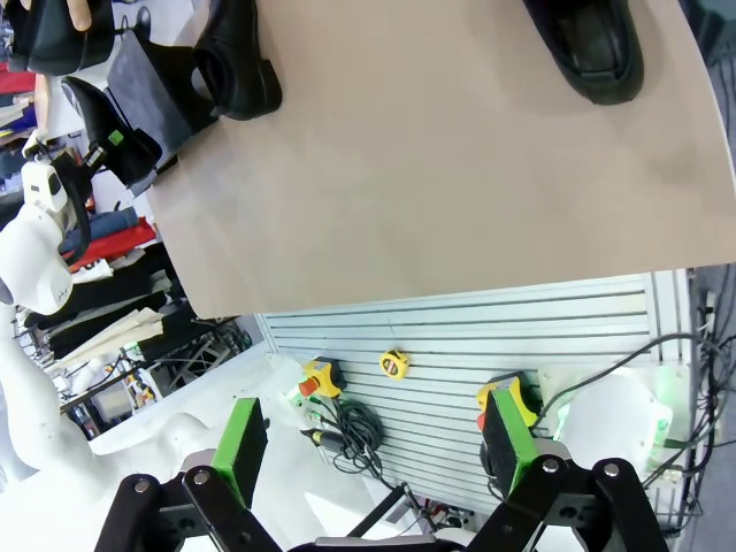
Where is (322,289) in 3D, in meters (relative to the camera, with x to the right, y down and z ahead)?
(-0.073, 0.010, 0.677)

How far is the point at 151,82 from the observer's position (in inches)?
23.96

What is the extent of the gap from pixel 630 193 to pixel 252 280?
689 millimetres

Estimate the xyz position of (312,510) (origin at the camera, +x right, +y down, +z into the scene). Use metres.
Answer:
(-0.174, 0.718, 1.187)

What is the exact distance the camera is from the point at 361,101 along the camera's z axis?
0.47 metres

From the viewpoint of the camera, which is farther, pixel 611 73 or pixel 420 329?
pixel 420 329

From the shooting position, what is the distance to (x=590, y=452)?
495 millimetres

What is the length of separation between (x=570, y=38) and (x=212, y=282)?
0.91 metres

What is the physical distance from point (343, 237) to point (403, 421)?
1.695 ft

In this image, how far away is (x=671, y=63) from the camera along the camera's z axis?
246mm

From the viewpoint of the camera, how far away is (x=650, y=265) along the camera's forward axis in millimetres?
332

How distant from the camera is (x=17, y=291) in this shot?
43.8 centimetres

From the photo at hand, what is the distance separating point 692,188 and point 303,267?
0.57 meters

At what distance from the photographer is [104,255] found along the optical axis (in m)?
1.66

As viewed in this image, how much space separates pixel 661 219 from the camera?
309 mm

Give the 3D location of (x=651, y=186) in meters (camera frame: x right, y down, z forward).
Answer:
(0.251, -0.085, 0.304)

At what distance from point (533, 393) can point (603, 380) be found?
142 millimetres

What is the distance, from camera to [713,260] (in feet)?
0.94

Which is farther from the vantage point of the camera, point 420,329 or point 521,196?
point 420,329

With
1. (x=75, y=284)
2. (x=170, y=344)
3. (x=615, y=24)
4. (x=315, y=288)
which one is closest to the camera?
(x=615, y=24)

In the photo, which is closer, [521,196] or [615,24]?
[615,24]

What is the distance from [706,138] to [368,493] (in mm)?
1252

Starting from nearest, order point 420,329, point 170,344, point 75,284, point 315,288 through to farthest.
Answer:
1. point 315,288
2. point 420,329
3. point 75,284
4. point 170,344
